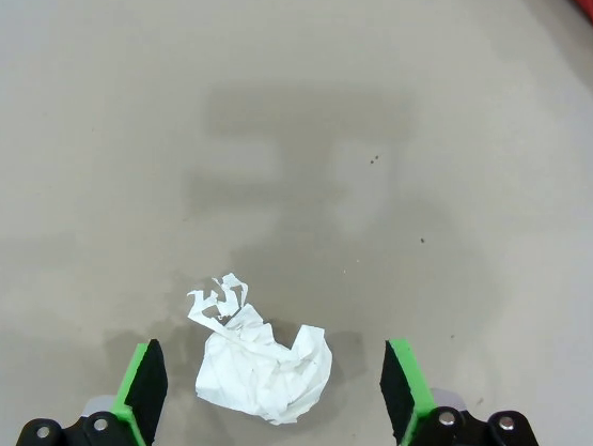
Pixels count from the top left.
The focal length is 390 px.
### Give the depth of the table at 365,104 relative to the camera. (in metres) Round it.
Approx. 0.14 meters.

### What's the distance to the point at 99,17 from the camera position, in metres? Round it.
Approx. 0.13 meters.

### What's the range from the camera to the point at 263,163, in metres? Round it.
Approx. 0.14 meters.

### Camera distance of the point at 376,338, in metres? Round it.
Approx. 0.15 meters.

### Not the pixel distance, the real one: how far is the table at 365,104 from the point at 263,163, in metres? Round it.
Approx. 0.04 meters.

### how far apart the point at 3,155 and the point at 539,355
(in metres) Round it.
Approx. 0.27 meters.

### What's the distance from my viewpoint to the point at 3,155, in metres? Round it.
Approx. 0.14 meters.

